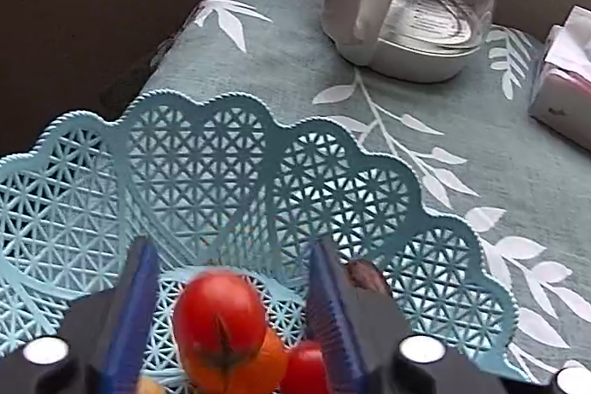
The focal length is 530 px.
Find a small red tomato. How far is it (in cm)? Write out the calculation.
Location: (217, 315)
Endpoints: (176, 302), (265, 335)
Size in the image = √((265 - 176)² + (335 - 302)²) = 95 px
Real size ≈ 3.1 cm
Distance from the camera = focal length × real size / size in the image = 530 × 3.1 / 95 = 17.3 cm
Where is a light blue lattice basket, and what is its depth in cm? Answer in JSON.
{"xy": [217, 183], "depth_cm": 24.0}
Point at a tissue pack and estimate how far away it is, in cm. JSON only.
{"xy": [577, 95], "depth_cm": 36.6}
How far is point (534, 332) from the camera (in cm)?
23.2
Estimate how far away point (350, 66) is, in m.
0.418
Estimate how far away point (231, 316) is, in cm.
15.7
